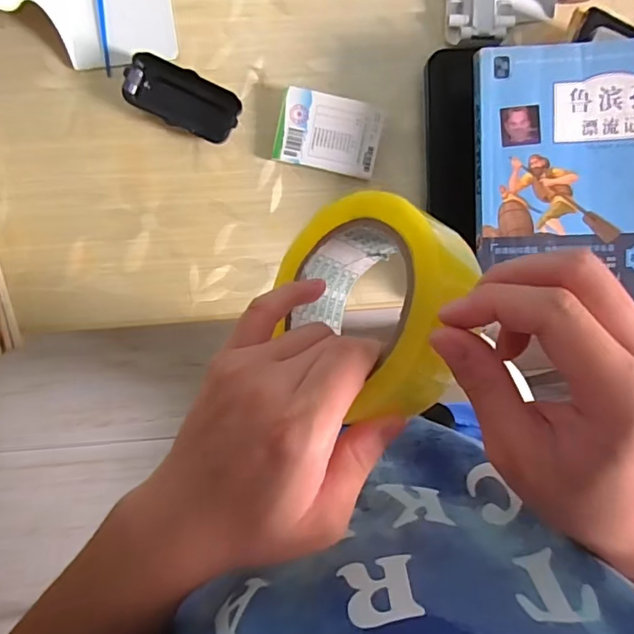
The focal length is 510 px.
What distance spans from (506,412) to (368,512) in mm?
114

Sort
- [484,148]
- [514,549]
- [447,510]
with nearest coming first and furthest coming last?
[514,549] → [447,510] → [484,148]

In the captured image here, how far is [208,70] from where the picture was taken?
0.507 meters

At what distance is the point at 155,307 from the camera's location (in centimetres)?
55.7

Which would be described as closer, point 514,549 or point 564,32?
point 514,549

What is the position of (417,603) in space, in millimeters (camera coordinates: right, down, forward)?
(41, 118, 213)

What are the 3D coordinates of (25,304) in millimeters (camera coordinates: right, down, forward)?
(-303, -14, 543)

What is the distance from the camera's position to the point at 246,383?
0.218 m

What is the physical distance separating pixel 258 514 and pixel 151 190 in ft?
1.342

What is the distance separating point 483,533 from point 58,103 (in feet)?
1.748

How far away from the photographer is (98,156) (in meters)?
0.520

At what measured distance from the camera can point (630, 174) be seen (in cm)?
42.4

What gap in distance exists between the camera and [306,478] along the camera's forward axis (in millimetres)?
204

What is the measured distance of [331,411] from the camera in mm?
208

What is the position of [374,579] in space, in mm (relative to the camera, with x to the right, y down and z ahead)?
(26, 116, 229)

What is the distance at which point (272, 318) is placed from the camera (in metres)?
0.252

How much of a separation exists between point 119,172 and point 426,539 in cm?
45.4

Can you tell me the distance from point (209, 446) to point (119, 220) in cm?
37.6

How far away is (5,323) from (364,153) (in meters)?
0.391

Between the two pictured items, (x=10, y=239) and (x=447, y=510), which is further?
(x=10, y=239)

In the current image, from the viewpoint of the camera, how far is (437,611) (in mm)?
210

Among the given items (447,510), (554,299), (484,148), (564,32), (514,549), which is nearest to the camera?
(554,299)

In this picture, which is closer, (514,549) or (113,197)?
(514,549)
